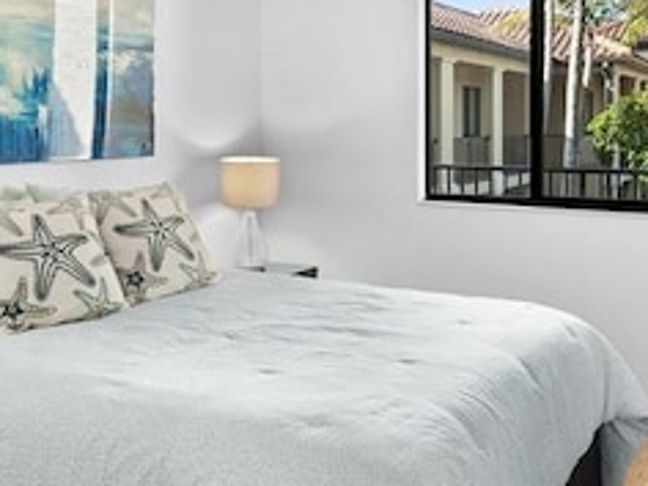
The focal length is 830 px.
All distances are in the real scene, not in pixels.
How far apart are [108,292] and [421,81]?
78.7 inches

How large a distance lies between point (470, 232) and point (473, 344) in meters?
1.73

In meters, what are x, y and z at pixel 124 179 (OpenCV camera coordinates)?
(-0.88, -0.29, 3.67)

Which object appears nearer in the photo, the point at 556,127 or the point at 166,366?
the point at 166,366

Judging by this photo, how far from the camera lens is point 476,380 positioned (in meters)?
2.08

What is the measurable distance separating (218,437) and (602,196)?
255 centimetres

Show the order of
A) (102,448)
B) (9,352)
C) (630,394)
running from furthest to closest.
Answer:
(630,394) → (9,352) → (102,448)

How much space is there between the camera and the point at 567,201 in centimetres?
385

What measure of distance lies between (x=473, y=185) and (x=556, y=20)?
89cm

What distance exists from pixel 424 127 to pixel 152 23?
4.61 feet

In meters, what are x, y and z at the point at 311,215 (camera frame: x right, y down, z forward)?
(-0.07, -0.16, 4.45)

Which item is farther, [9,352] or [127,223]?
[127,223]

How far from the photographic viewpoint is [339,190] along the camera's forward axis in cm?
435

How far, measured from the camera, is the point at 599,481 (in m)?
2.81

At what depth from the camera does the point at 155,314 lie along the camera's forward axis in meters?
2.75

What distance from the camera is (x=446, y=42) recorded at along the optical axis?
13.4 ft

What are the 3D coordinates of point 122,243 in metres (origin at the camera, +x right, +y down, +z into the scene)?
(-0.71, -0.01, 2.98)

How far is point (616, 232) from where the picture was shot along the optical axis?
3651 mm

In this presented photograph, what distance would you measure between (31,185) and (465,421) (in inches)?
79.4

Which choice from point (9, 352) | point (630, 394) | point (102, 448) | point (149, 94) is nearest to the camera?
point (102, 448)

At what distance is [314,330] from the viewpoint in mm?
2561

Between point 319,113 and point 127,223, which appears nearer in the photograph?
point 127,223

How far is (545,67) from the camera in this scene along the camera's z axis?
3.85m
